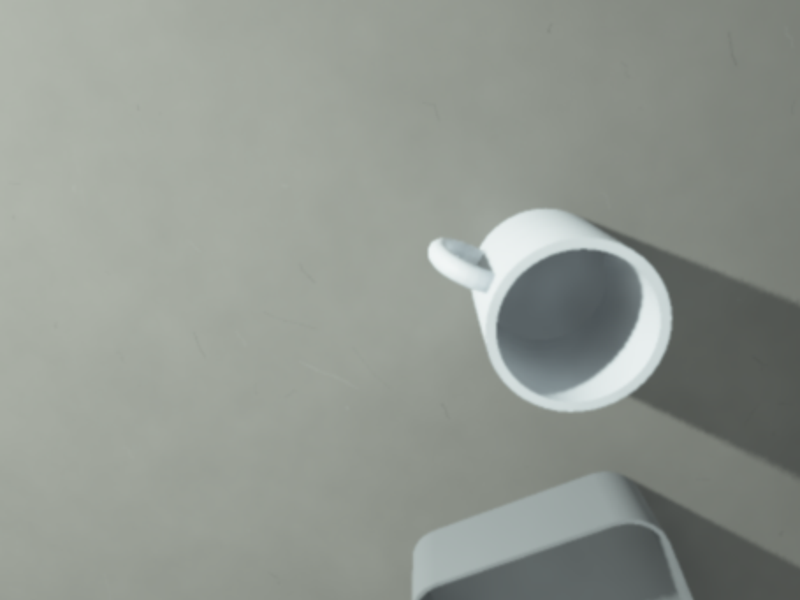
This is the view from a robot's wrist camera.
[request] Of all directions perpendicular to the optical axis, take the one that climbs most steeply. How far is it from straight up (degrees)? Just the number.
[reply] 76
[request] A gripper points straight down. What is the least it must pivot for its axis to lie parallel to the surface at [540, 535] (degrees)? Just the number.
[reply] 0
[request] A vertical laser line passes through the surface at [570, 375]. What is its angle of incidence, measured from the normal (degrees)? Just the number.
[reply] 90
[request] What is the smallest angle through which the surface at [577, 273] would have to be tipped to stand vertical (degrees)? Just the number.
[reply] 90
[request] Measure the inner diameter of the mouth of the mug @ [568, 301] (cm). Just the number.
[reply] 7
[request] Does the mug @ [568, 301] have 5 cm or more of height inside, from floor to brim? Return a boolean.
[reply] True
